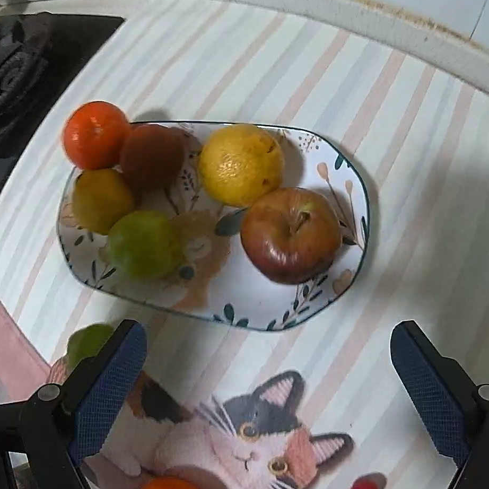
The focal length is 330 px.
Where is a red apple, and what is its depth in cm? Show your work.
Position in the image: (291, 234)
Edge pixels: (249, 258), (334, 211)
Size in pixels = √((334 − 249)² + (258 − 211)²) = 97 px
Actual size ≈ 6.0 cm
Distance = focal length × actual size ÷ size in pixels = 330 × 6.0 ÷ 97 = 20.4 cm
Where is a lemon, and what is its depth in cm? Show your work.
Position in the image: (241, 165)
Edge pixels: (198, 166), (284, 166)
Size in pixels = 284 − 198 = 86 px
Actual size ≈ 6.0 cm
Distance = focal length × actual size ÷ size in pixels = 330 × 6.0 ÷ 86 = 23.0 cm
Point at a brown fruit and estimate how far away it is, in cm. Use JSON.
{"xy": [151, 157], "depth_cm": 23.8}
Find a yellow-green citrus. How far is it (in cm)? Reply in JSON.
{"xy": [103, 200], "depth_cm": 23.2}
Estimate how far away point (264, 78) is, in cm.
30.3
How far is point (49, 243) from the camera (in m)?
0.298
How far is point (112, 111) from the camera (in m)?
0.249
